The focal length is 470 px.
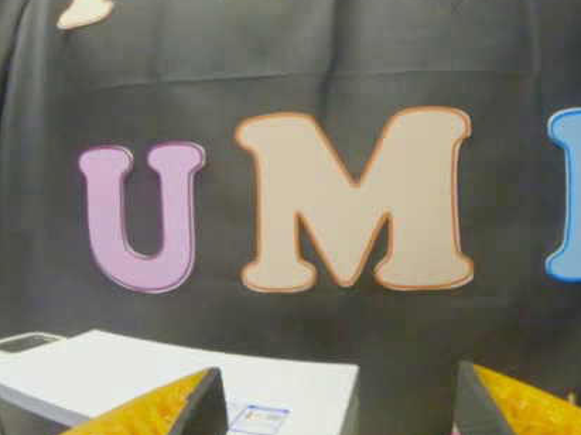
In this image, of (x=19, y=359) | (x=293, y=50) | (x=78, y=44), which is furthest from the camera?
(x=78, y=44)

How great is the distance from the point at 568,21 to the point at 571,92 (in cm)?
14.0

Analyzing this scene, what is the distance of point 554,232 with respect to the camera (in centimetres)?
56.4

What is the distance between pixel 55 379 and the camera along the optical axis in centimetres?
42.2

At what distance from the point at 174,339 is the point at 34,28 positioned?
2.705 ft

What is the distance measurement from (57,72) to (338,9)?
60.0 centimetres

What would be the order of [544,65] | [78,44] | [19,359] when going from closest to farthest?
[19,359], [544,65], [78,44]

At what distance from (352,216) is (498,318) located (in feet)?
0.90

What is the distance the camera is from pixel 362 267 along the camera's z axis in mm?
643

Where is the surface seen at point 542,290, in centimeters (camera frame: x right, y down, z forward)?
(35.6, 12.6, 56.9)

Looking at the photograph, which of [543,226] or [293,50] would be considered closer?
[543,226]

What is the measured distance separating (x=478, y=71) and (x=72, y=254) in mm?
802

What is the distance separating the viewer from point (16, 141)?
32.28 inches

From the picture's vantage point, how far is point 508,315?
0.58 metres

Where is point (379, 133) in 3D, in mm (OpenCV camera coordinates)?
(129, -139, 639)

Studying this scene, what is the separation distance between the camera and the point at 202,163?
28.50 inches

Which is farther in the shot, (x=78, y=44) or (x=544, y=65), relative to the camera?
(x=78, y=44)

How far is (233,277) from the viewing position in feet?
2.31

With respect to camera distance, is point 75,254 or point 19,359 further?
point 75,254

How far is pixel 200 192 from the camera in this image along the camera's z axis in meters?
0.72

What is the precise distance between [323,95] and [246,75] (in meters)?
0.14

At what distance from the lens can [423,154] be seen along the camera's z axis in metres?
0.62

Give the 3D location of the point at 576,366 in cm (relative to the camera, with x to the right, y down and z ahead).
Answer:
(42.1, 26.9, 55.3)
